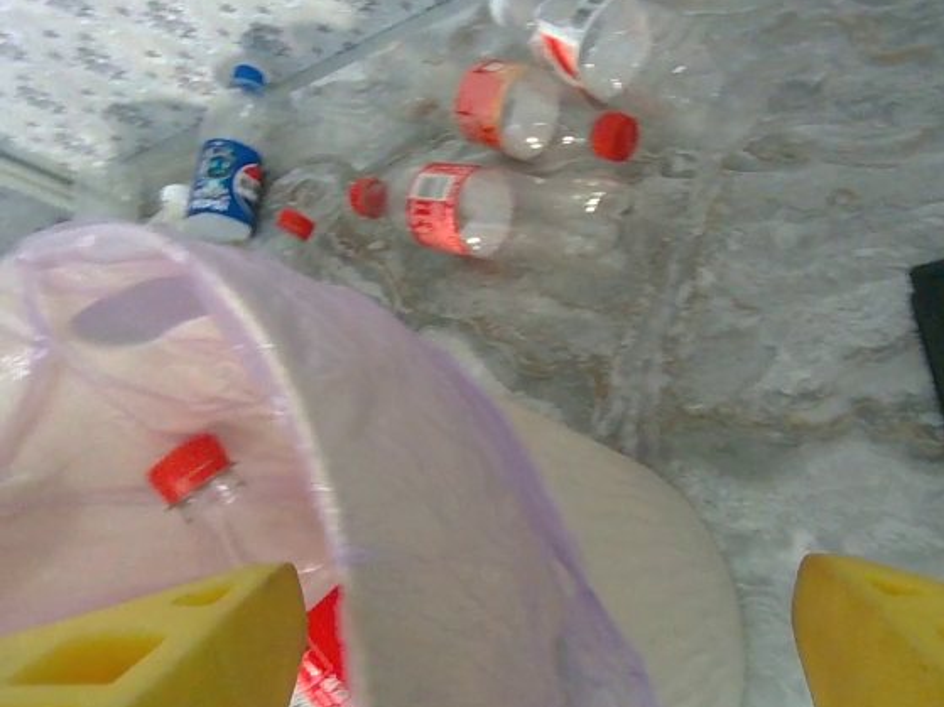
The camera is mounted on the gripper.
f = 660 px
**How far in the gripper's pointing direction does the labelled bottle near (x=196, y=480) lie beyond the fingertips?
A: 10 cm B: 15 cm**
B: 15 cm

**how far left or right do the fingers have to go to be in line with the labelled bottle near (x=196, y=480)
A: 14 cm to the right B: 14 cm to the left**
B: 14 cm to the left

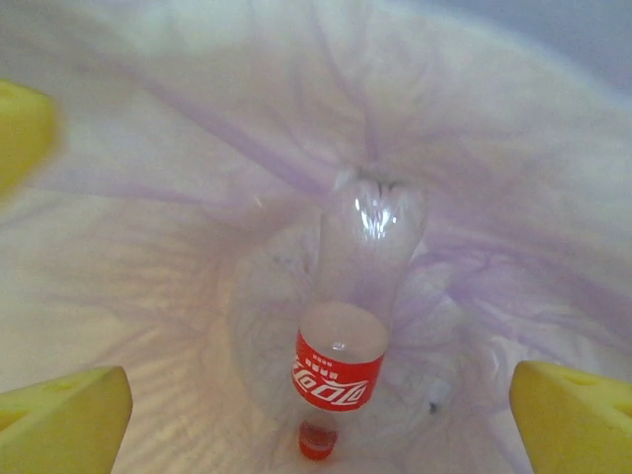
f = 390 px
**How far in the gripper's pointing direction does the labelled bottle lie beyond the fingertips?
A: 23 cm B: 13 cm**
B: 13 cm

**how far left or right do the fingers have to go to be in line with the labelled bottle
A: 3 cm to the right B: 3 cm to the left**
A: 3 cm to the right

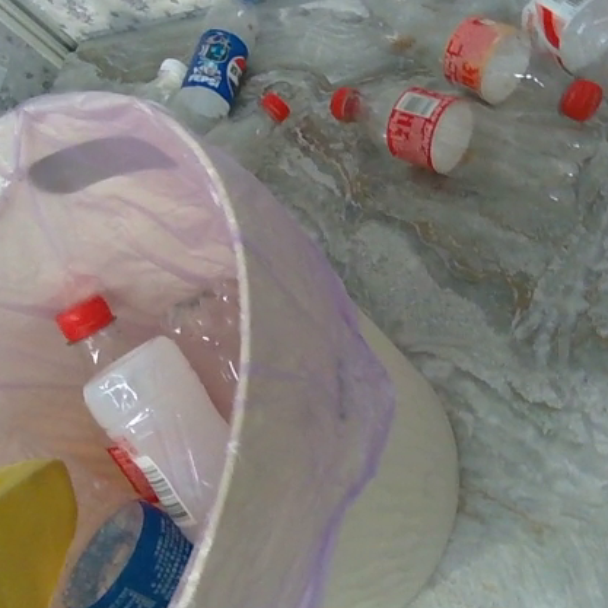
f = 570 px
**How far in the gripper's pointing direction does the bin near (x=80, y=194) lie beyond the fingertips?
A: 22 cm B: 31 cm C: 45 cm D: 64 cm**
A: 22 cm

**how far left or right do the fingers have to go to be in line with the bin
A: 14 cm to the left B: 14 cm to the right**
A: 14 cm to the left

